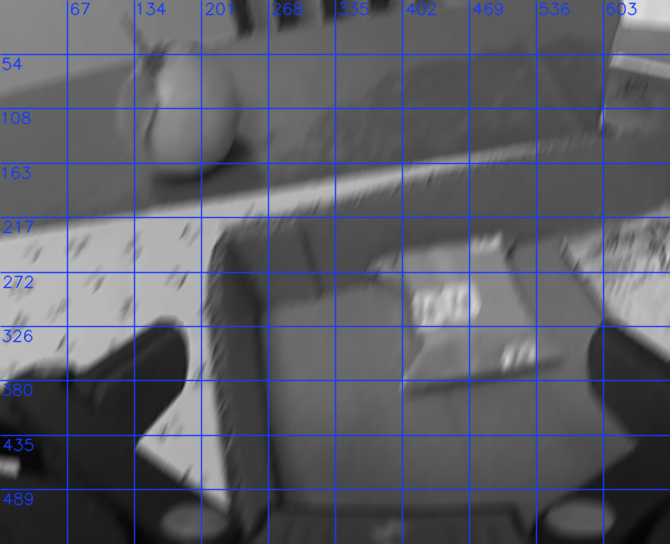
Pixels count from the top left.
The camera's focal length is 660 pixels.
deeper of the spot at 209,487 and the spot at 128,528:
spot at 209,487
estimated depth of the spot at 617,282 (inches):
11.4
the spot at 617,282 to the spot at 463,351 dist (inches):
3.4
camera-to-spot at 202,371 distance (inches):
12.7
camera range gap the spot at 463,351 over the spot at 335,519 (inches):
8.0
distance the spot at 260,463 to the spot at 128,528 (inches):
7.5
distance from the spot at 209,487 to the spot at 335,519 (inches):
9.4
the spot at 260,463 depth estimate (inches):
9.9
